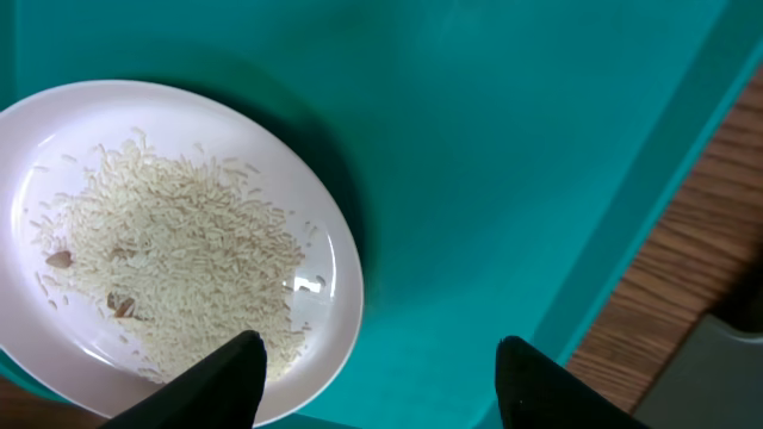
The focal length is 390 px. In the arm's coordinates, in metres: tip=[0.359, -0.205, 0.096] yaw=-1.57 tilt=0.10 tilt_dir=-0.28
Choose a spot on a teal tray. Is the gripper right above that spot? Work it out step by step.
Teal tray: pixel (498, 123)
Going straight down, the gripper lands at: (375, 211)
Error right in the image ≈ 0.056 m
Error up in the image ≈ 0.043 m
Image right, in the arm's axes = (cos(yaw), sin(yaw)) = (cos(-1.57), sin(-1.57)) = (0.001, -1.000)
Image up, in the arm's axes = (-sin(yaw), cos(yaw)) = (1.000, 0.001)
Move = error right × image right + error up × image up = 0.056 × (0.001, -1.000) + 0.043 × (1.000, 0.001) = (0.043, -0.056) m
New position = tip + move = (0.359, -0.205) + (0.043, -0.056) = (0.402, -0.261) m
Length of the move = √(0.043² + (-0.056)²) = 0.071 m
Lined up (within 0.02 m)? 0.071 ≥ 0.02, so no
